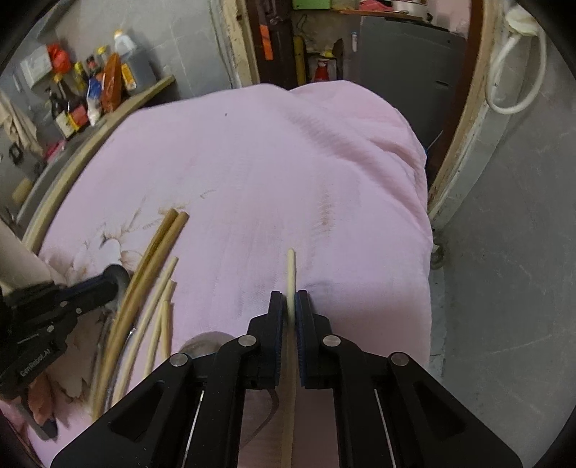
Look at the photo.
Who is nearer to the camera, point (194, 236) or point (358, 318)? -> point (358, 318)
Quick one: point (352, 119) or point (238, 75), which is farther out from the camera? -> point (238, 75)
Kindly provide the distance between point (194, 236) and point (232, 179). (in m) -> 0.057
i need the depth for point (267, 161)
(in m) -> 0.179
